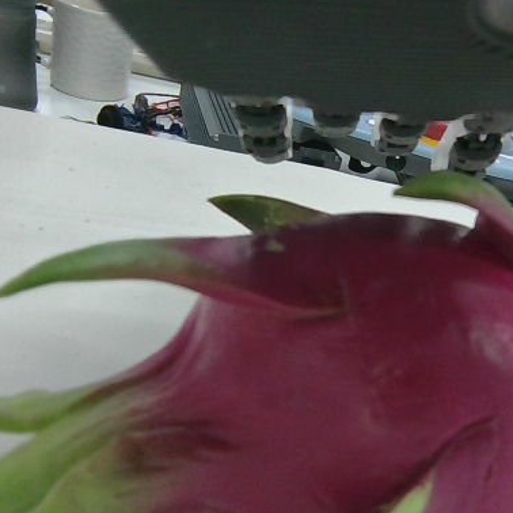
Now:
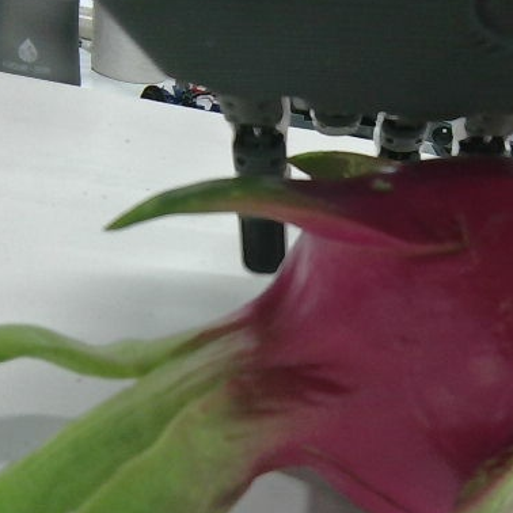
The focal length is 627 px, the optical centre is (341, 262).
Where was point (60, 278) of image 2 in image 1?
out of view
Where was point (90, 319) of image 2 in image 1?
[14, 358]
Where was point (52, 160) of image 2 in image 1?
out of view
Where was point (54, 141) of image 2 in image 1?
out of view
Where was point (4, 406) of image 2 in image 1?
out of view
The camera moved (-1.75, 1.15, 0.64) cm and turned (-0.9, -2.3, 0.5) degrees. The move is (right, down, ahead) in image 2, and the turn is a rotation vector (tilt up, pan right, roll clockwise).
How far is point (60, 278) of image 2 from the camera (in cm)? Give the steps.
Same point in image 1: out of view, so can't triangulate
Estimated depth ≈ 23.0 cm
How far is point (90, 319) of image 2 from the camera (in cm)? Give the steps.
Same point in image 1: (14, 358)
Lens distortion: small
With the camera's turn undone = (14, 358) rotated by (0.9, 2.3, -0.5) degrees = (47, 349)
Shift in x = 47 - 90 = -43 px
Pixels from centre = 47 - 341 = -294 px
Depth = (focal length × move right - pixels from centre × move ahead) / shift = (627 × (-1.75) - (-294) × 0.64) / (-43) = (-1097.25 - (-188.16)) / (-43) = -909.09 / (-43) = 21.1 cm
